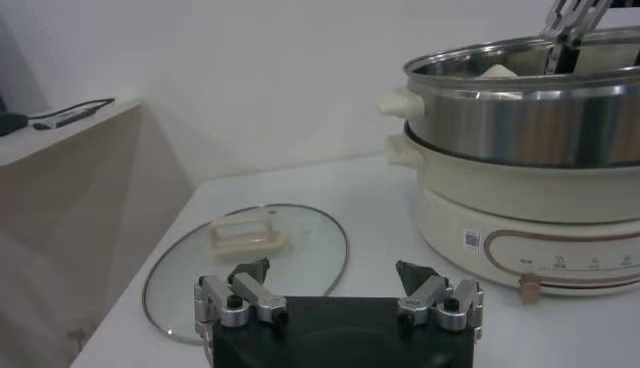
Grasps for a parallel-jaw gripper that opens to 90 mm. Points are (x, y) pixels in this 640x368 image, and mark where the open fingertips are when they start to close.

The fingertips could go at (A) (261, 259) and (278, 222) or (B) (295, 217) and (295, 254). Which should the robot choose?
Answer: A

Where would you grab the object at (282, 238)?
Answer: [[260, 259], [274, 222]]

